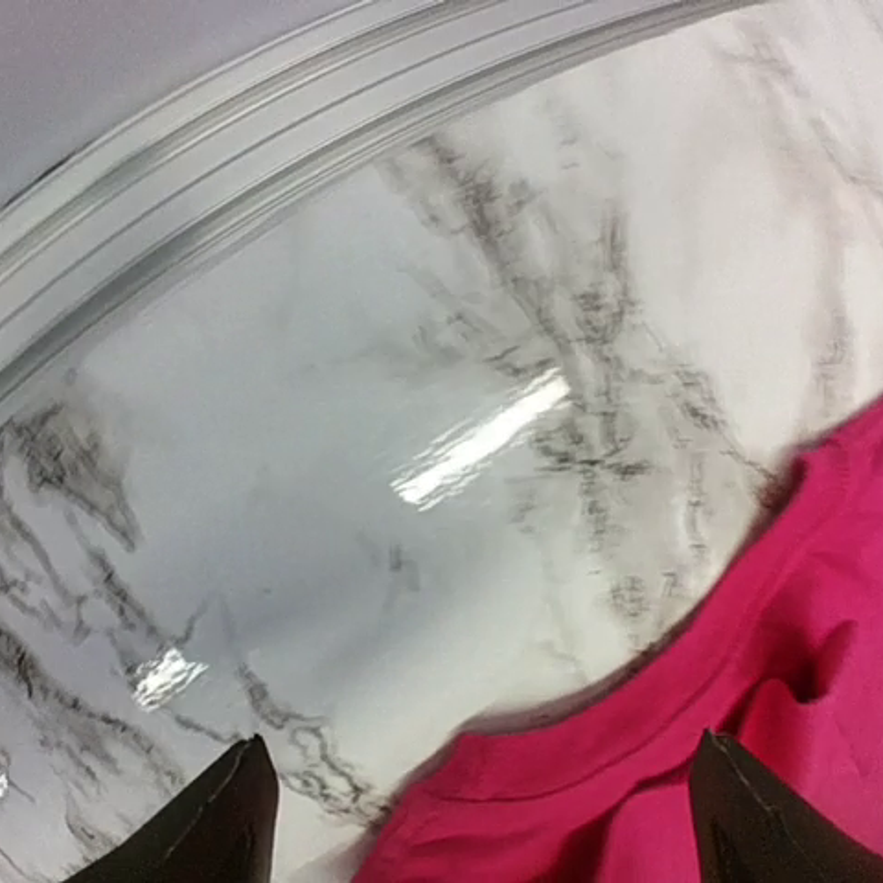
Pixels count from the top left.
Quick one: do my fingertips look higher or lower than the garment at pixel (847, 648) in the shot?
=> lower
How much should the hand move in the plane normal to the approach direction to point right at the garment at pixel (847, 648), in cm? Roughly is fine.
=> right 12, down 4
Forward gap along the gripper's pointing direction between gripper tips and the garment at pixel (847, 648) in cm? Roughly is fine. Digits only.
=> 7
